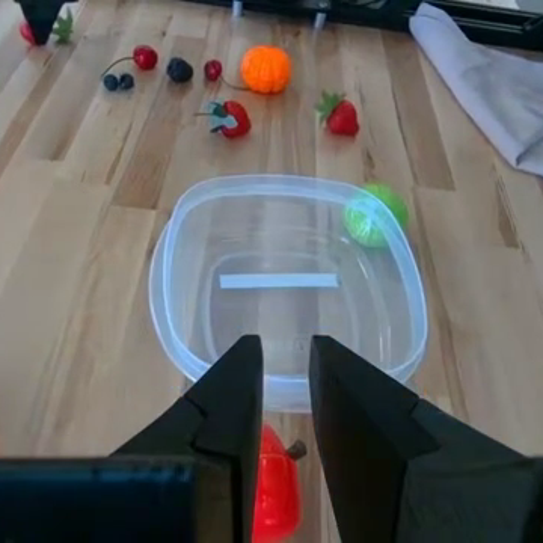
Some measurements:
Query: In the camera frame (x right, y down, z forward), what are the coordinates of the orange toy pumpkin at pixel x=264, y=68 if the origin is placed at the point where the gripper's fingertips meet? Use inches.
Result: (0.2, -9.0, 15.0)
